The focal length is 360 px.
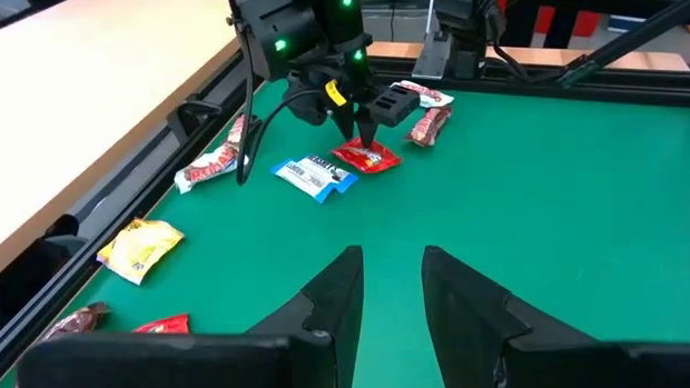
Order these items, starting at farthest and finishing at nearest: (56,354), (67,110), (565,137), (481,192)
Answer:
1. (67,110)
2. (565,137)
3. (481,192)
4. (56,354)

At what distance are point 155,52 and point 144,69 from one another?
7.9cm

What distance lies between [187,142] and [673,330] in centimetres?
59.1

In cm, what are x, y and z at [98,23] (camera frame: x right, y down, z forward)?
(-66.0, -45.6, 96.6)

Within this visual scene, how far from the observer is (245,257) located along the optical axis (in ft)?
1.281

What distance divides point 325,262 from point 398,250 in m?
0.078

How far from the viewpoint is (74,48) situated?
856 millimetres

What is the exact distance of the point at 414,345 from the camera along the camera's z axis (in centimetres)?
30.8

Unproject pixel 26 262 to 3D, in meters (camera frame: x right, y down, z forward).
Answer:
(-0.725, 0.157, 0.815)

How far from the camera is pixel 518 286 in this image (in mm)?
337

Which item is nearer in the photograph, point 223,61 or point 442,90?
point 442,90

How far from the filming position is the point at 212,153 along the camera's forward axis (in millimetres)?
487

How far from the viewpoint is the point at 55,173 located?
50.4 cm

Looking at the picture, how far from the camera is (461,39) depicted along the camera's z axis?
0.551 m

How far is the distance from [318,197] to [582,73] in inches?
16.87

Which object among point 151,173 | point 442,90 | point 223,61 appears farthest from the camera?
point 223,61

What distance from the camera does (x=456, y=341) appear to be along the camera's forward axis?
7.2cm

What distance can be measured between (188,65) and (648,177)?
0.774 m

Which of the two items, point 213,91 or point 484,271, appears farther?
point 213,91

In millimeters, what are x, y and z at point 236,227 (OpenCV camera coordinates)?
(-127, 39, 424)

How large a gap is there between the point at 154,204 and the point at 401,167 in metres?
0.324

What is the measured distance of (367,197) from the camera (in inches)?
17.21
